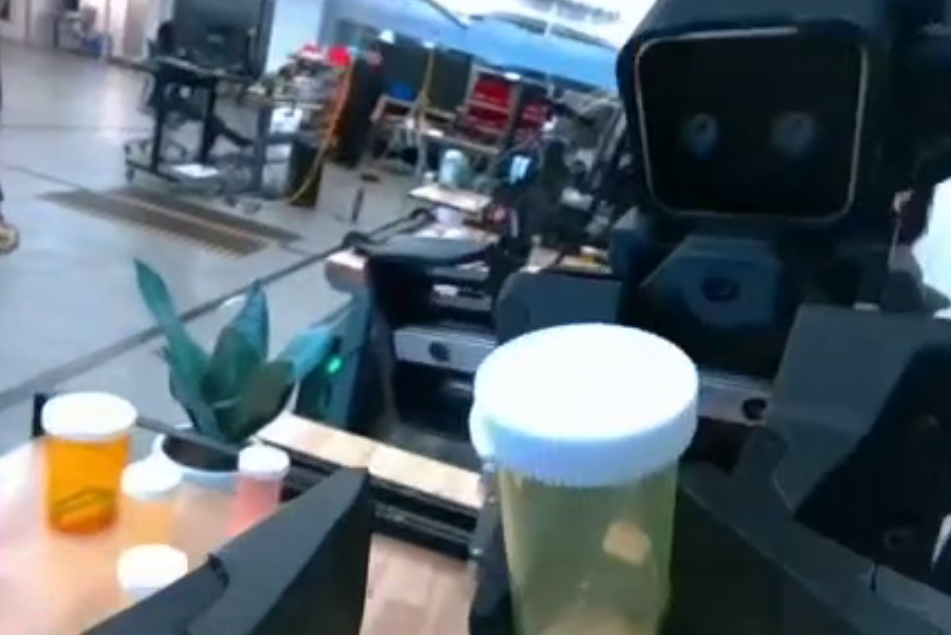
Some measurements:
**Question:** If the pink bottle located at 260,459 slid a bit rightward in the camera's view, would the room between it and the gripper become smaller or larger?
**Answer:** Smaller

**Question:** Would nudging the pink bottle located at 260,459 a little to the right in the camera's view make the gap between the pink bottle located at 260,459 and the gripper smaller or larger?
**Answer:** Smaller

